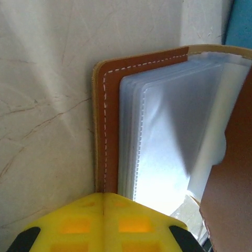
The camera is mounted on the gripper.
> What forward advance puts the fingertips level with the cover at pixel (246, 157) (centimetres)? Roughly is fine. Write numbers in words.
Two centimetres
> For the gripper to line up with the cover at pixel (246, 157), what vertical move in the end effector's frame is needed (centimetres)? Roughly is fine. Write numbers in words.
One centimetre up
